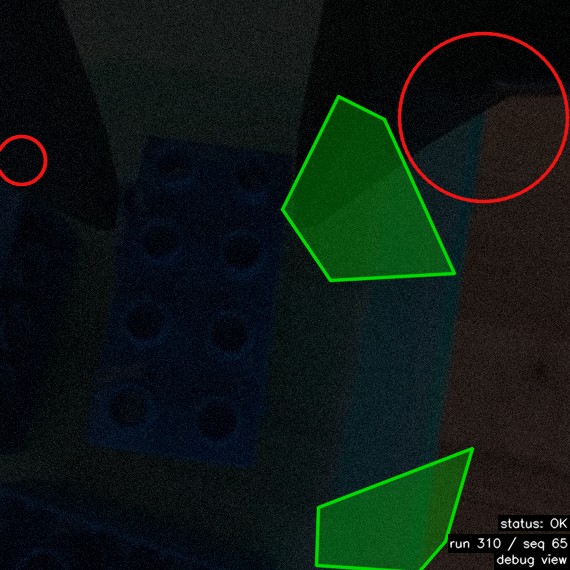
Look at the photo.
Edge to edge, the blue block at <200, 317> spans 0.030 m.
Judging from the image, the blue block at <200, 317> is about 0.057 m long.
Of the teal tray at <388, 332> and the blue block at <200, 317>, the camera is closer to the blue block.
